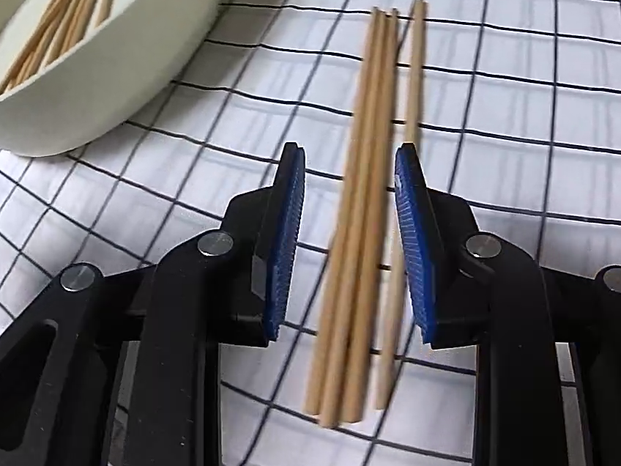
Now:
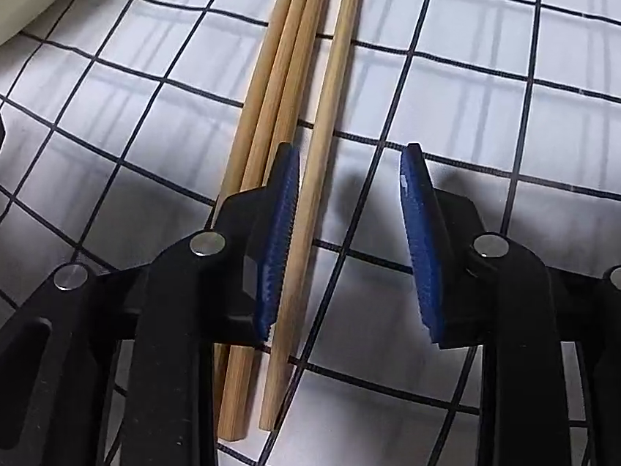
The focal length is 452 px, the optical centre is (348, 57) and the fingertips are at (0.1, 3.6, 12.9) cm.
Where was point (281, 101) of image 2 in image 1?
[371, 174]
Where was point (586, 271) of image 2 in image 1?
[579, 272]
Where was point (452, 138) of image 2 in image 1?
[497, 191]
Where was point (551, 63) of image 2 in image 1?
[566, 129]
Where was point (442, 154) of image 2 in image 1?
[490, 203]
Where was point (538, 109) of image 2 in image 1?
[558, 165]
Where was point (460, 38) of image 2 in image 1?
[499, 116]
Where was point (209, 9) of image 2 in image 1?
[300, 103]
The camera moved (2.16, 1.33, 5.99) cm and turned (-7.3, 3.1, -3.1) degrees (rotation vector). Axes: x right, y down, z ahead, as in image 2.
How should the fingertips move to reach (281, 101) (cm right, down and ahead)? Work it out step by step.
In image 1: (371, 174)
Lens distortion: small
With the camera's turn undone = (371, 174) rotated by (7.3, -3.1, 3.1) degrees = (342, 115)
Disparity in x = 342 − 281 = 61 px
Pixels from centre = 342 − 348 = -6 px
Depth = (focal length × move right − pixels from centre × move ahead) ÷ disparity = (452 × 2.16 − (-6) × 5.99) ÷ 61 = (976.32 − (-35.94)) ÷ 61 = 1012.26 ÷ 61 = 16.6 cm
Right of the camera = (x − centre x) × depth ÷ focal length = (281 − 348) × 16.6 ÷ 452 = -2.5 cm
Down from the camera = (y − centre y) × depth ÷ focal length = (101 − 57) × 16.6 ÷ 452 = 1.6 cm
Offset = (right, down, depth) − fingertips = (-2.5, 1.6, 16.6) − (0.1, 3.6, 12.9) = (-2.6, -2.0, 3.7) cm
If I closed now, would that point be between the fingertips? no
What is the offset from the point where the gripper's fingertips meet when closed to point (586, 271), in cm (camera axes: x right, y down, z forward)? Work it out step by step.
In image 1: (579, 272)
Lens distortion: too large to triangulate
Depth by eye ≈ 11.8 cm
Right of the camera ≈ 7.6 cm
Down from the camera ≈ 6.9 cm
Offset = (right, down, depth) − fingertips = (7.6, 6.9, 11.8) − (0.1, 3.6, 12.9) = (7.5, 3.3, -1.1) cm
If I closed now, would that point be between the fingertips? no
